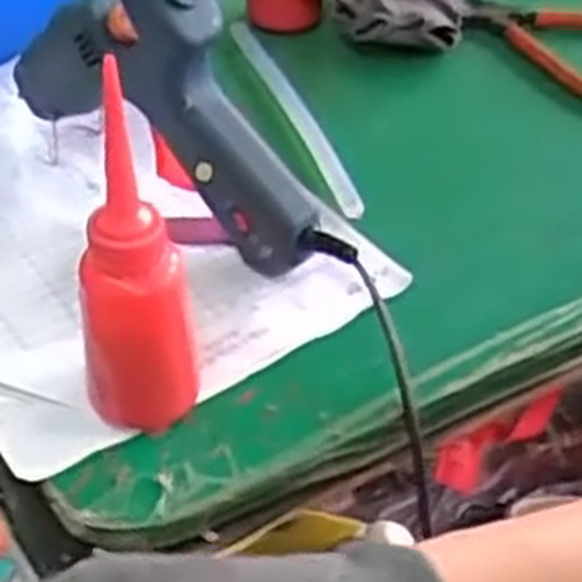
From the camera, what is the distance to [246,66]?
71.3 cm

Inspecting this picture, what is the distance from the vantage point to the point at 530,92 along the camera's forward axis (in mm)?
688

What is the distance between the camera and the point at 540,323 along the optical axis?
1.773 feet

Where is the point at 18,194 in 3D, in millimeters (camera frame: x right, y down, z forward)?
(-150, -53, 628)

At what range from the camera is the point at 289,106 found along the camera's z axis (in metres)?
0.68

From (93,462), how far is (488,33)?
0.40 metres

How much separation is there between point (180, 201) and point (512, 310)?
19.7 centimetres

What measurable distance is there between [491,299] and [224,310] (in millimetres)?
127

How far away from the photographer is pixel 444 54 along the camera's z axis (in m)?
0.71

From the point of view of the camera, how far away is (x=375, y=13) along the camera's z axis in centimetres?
70.1

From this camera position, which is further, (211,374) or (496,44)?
(496,44)

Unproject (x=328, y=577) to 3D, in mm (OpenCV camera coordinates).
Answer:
(10, 76, 308)

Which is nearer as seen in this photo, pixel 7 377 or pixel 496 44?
pixel 7 377

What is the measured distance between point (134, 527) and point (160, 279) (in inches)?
4.01

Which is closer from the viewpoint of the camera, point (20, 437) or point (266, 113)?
point (20, 437)

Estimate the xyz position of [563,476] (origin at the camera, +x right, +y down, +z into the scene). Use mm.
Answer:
(229, 157, 981)

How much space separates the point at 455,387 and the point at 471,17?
32.0cm

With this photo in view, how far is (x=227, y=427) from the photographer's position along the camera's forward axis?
19.77 inches

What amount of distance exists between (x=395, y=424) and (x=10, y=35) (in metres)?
0.36

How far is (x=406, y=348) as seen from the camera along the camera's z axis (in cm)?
52.5

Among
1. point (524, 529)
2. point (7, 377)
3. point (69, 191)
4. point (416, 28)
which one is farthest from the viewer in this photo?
point (416, 28)

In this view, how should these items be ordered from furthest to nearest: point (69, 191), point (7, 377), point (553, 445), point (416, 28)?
point (553, 445) > point (416, 28) > point (69, 191) > point (7, 377)

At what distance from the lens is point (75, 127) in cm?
64.5
